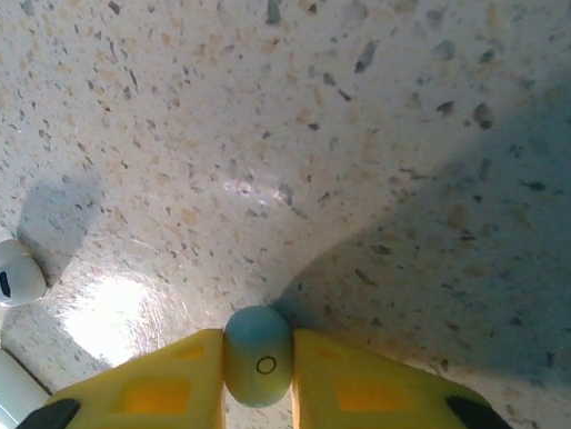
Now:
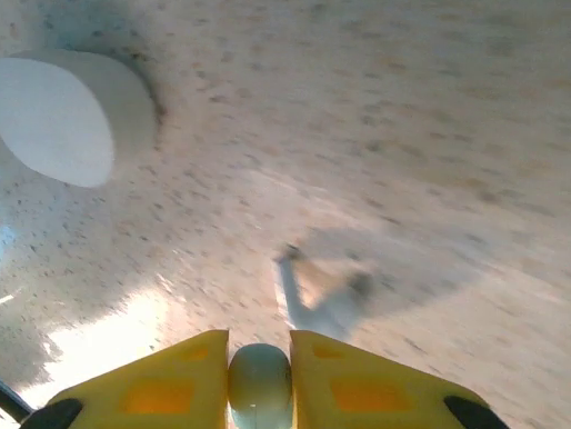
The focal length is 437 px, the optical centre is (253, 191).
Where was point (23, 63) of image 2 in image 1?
out of view
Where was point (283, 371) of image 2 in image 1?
on the gripper
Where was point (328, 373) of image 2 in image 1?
on the gripper
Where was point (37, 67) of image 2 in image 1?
out of view
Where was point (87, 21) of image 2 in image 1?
out of view
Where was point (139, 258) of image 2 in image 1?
out of view
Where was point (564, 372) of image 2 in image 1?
out of view
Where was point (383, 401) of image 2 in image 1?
on the gripper
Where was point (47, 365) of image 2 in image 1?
out of view
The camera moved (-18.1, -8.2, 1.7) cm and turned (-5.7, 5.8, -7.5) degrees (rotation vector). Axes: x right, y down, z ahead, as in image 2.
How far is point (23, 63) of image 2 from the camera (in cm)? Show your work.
In image 1: out of view, so can't triangulate
Depth by eye: about 12.9 cm
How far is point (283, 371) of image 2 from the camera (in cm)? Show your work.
In image 1: it moves with the camera, so can't triangulate
Depth by eye: about 8.7 cm
